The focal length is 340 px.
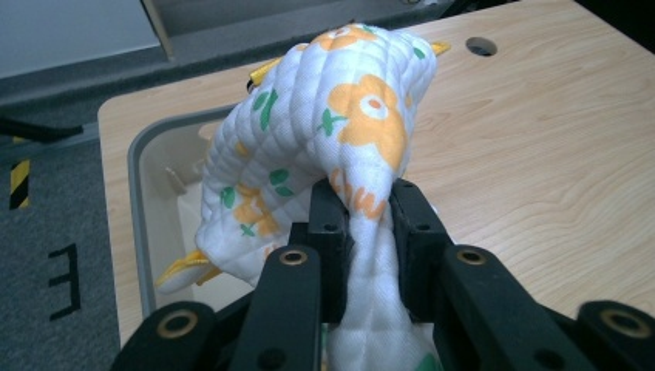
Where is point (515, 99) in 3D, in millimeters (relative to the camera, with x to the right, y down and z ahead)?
(257, -116, 452)

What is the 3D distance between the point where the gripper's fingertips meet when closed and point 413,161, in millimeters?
293

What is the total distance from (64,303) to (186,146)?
0.852 metres

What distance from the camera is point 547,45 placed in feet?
1.712

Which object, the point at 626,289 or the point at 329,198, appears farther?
the point at 626,289

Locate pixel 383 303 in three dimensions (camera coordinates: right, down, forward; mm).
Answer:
(14, 28, 78)

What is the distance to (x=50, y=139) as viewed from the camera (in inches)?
43.74

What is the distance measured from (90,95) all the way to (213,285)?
1303 millimetres

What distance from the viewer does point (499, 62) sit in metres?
0.494

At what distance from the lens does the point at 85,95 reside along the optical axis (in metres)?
1.250

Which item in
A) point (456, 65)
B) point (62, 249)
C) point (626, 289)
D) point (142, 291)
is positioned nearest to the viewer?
point (142, 291)

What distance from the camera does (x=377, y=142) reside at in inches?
3.46

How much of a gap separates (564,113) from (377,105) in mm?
468

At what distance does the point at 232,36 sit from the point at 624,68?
1.310 m

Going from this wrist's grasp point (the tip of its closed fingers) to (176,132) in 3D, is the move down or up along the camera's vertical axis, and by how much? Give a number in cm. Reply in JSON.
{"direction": "up", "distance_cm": 5.5}

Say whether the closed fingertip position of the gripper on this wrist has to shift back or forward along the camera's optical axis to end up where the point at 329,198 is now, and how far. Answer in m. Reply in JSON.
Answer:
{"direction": "back", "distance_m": 0.018}

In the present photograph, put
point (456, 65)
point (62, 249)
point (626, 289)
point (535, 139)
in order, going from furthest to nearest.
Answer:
point (62, 249)
point (456, 65)
point (535, 139)
point (626, 289)

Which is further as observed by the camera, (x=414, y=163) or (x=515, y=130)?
(x=515, y=130)

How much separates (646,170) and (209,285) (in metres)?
0.508

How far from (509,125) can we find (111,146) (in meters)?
0.487

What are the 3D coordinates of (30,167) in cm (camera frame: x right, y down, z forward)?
(-96.2, -5.6, 107.8)

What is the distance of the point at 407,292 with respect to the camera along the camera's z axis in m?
0.080

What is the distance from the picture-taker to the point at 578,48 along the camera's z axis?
520 millimetres

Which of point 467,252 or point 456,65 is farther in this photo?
point 456,65

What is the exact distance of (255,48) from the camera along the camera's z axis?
4.476 ft

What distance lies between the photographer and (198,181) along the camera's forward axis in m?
0.358

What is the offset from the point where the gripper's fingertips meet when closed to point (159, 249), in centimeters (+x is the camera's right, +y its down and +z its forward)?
(-14.0, 4.4, 14.7)
